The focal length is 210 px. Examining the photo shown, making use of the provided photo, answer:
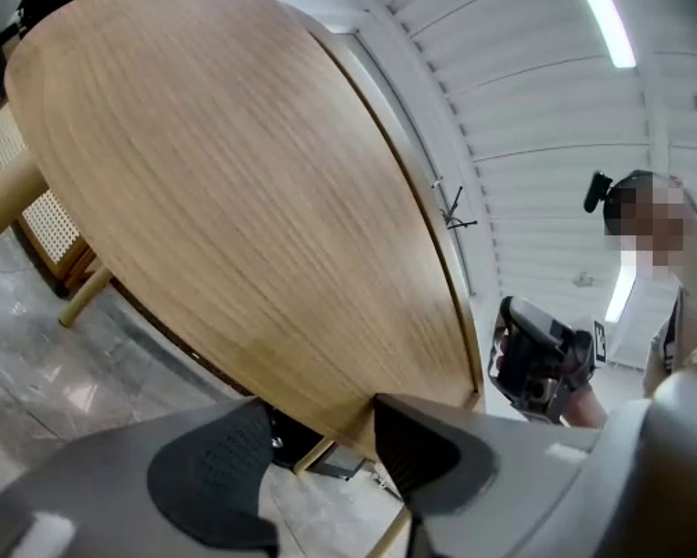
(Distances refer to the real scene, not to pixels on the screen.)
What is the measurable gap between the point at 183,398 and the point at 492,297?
3.744 meters

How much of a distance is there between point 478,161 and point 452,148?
41.4cm

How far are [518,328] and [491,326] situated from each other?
13.035ft

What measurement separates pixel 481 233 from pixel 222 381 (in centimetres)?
300.4

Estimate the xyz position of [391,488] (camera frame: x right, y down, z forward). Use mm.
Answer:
(341, 1479, 1076)

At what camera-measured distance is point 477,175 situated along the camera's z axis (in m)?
2.208

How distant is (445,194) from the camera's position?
2.308m

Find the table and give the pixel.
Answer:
(240, 195)

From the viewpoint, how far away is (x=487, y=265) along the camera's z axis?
8.814 ft

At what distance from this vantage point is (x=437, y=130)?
6.205ft

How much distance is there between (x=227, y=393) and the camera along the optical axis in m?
0.775

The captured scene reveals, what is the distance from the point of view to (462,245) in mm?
2637

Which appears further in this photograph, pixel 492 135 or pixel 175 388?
pixel 492 135

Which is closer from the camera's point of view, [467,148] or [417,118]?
[417,118]

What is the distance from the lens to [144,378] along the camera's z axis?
43.9 centimetres

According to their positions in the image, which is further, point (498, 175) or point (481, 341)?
point (481, 341)

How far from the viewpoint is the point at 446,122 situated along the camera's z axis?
1806mm

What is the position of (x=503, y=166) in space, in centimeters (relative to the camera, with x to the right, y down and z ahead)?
(173.2, -126.8, 194.3)
